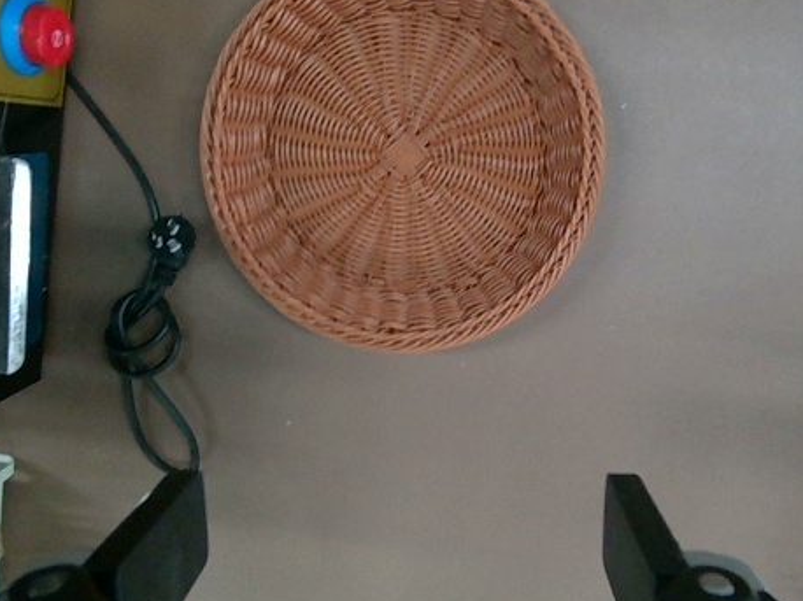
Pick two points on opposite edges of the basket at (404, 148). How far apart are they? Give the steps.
Physical span: about 29.3 cm
Edges: (200, 148), (604, 148)
Span in the image = 604 - 200 = 404 px
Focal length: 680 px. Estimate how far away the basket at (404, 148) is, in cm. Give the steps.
Depth = focal length * physical span / span in the image = 680 * 29.3 / 404 = 49.3 cm
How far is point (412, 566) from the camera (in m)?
0.607
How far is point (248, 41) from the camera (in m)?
0.484
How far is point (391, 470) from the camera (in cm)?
59.2
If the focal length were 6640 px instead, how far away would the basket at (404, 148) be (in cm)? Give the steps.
Depth = focal length * physical span / span in the image = 6640 * 29.3 / 404 = 481.6 cm
